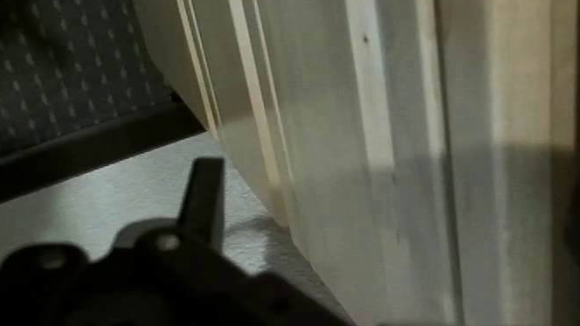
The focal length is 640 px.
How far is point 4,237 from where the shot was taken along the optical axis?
26.26 inches

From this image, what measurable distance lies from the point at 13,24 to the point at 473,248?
689 millimetres

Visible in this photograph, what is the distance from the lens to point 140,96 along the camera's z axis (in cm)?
83.1

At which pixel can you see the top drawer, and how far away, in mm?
(515, 58), 147 mm

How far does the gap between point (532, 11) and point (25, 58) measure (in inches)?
28.37

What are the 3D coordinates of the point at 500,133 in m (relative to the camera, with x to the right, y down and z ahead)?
(0.051, -0.007, 0.155)

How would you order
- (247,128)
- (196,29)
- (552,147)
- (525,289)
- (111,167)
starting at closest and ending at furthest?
(552,147) < (525,289) < (247,128) < (196,29) < (111,167)

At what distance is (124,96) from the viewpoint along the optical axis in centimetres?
82.4

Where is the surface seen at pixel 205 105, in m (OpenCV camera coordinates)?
(-0.066, -0.045, 0.495)

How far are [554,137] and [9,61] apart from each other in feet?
2.368

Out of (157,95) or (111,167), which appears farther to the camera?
(157,95)

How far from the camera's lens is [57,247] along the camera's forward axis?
110mm

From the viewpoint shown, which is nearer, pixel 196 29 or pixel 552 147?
pixel 552 147

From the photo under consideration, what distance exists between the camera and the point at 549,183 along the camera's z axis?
0.163 meters

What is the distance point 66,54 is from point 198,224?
2.325ft

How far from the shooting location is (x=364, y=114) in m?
0.223

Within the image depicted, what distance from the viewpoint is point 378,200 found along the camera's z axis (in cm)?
24.2

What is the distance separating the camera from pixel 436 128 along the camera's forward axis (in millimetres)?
180
